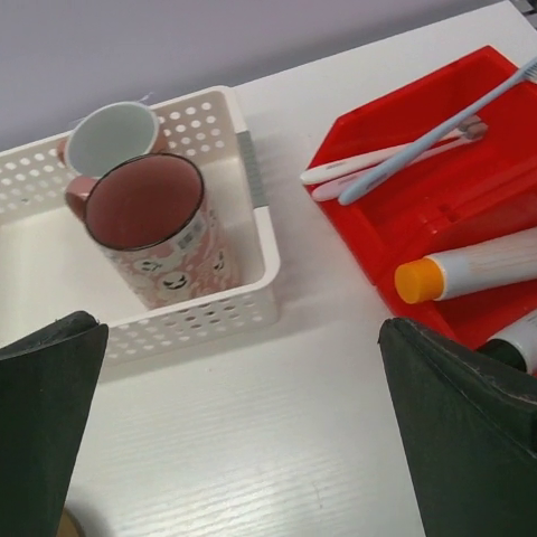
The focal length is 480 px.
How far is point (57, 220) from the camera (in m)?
0.49
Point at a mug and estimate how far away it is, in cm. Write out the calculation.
Position in the image: (145, 213)
Edge pixels: (104, 252), (213, 208)
Size in pixels = √((213 - 104)² + (252 - 208)²) = 118 px
True size ≈ 7.8 cm
Depth = focal length · true size / size in pixels = 480 · 7.8 / 118 = 31.7 cm
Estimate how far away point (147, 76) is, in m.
0.54
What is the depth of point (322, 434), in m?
0.34
